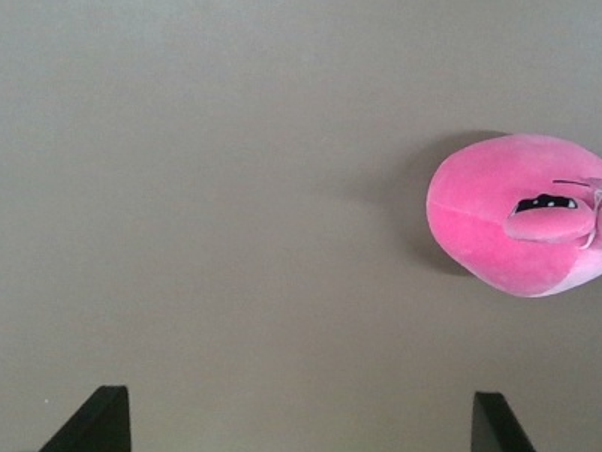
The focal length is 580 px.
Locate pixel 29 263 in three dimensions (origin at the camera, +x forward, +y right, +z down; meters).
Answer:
(0.655, -0.296, 0.040)

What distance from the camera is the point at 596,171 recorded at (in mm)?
461

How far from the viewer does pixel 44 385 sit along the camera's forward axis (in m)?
0.69

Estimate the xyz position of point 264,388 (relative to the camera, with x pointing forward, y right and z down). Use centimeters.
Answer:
(66.6, -3.9, 18.2)

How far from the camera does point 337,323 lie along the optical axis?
0.64 m

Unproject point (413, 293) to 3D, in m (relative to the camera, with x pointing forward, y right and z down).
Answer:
(0.617, 0.121, 0.072)

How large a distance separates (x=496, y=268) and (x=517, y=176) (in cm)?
8.1

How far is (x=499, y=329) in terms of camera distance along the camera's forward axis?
61.8 centimetres

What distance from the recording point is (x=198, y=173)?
60.6cm

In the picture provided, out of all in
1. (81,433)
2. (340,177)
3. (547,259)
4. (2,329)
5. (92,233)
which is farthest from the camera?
(2,329)

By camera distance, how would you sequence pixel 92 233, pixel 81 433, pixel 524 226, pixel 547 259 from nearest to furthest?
1. pixel 81 433
2. pixel 524 226
3. pixel 547 259
4. pixel 92 233

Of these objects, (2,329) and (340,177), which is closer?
(340,177)

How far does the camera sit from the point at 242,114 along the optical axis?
58.5 centimetres

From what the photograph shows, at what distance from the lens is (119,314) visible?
0.66 m

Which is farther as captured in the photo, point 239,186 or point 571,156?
point 239,186

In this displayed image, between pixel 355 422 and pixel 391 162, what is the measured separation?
0.986 feet

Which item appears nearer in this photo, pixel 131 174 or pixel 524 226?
pixel 524 226

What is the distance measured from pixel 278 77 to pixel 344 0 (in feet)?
0.32

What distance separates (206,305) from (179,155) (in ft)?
0.54

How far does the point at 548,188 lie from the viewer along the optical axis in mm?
443

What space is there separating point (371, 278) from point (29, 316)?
0.39 metres

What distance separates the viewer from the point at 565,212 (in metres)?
0.41

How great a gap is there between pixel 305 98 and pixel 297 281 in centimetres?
19.3
